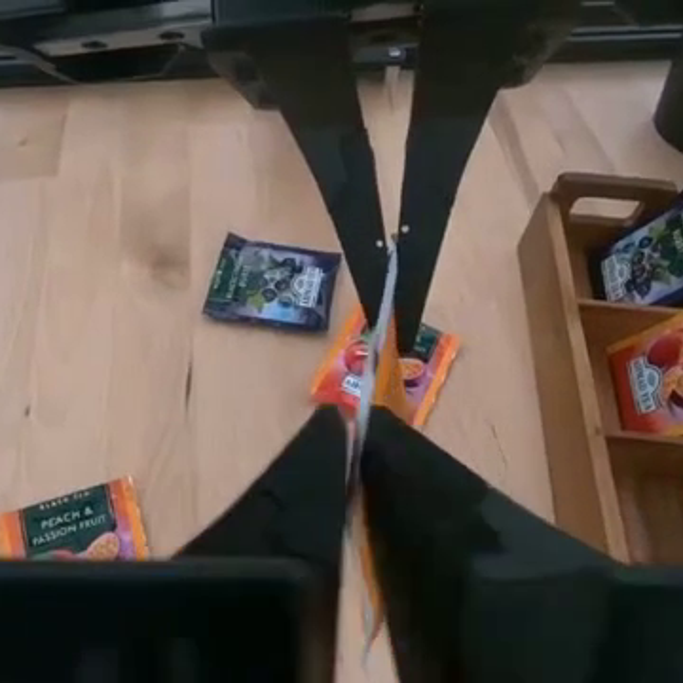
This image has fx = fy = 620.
What distance is the wooden compartment tray from the camera at?
=> 312 mm
how wide would u say the dark sachet at pixel (272, 281) is
=> 74 mm
What's the depth to the dark sachet at pixel (272, 281)?
=> 383 mm
